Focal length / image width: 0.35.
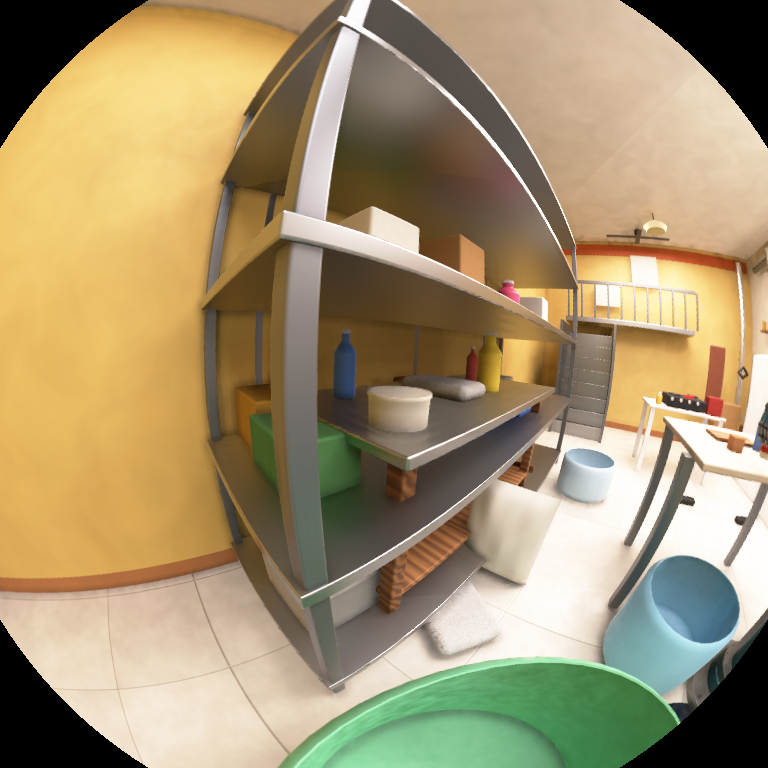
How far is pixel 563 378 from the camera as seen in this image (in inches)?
134.00

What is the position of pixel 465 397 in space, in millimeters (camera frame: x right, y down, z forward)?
(311, 51, 1003)

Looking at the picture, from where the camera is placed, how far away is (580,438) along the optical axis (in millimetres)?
2942

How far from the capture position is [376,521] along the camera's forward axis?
55.8cm

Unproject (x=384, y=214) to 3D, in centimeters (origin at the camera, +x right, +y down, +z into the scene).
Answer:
(0.1, -45.8, 63.5)

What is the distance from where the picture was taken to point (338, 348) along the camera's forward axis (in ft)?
3.214

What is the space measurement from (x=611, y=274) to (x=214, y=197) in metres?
5.089

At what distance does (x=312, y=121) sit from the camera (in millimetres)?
230

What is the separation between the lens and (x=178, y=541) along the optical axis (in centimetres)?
81.2

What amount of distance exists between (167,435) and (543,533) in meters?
1.543

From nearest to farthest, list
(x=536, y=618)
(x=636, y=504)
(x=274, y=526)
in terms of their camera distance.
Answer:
(x=274, y=526) < (x=536, y=618) < (x=636, y=504)

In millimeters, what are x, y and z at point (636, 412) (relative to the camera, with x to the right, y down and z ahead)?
(4049, 457, 3003)

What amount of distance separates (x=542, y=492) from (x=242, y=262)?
90.60 inches

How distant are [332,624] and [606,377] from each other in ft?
13.555

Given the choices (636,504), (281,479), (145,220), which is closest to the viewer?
(281,479)

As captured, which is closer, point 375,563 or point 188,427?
point 375,563

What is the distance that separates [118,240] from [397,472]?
1.219 metres

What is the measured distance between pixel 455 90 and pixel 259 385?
4.855 ft

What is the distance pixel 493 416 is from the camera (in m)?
0.841

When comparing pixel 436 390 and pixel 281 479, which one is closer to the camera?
pixel 281 479

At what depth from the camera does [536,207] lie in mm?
879

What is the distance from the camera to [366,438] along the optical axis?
616 mm

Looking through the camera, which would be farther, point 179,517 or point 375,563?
point 179,517
